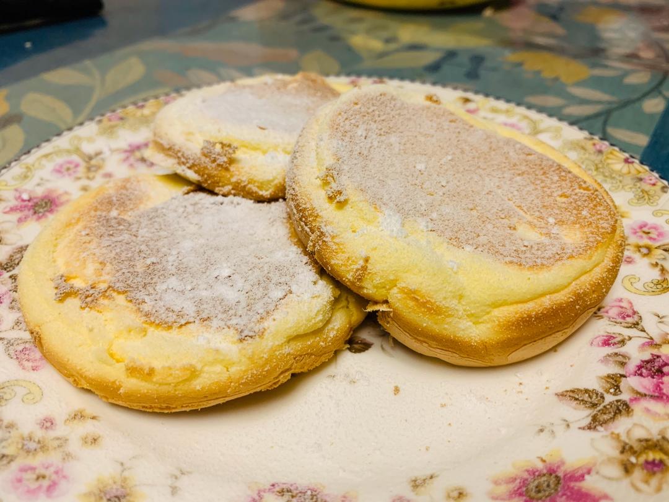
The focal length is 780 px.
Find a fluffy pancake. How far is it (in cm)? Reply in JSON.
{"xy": [178, 296], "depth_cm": 22.3}
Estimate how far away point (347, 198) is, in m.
0.223
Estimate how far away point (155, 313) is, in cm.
21.8
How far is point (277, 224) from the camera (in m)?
0.249
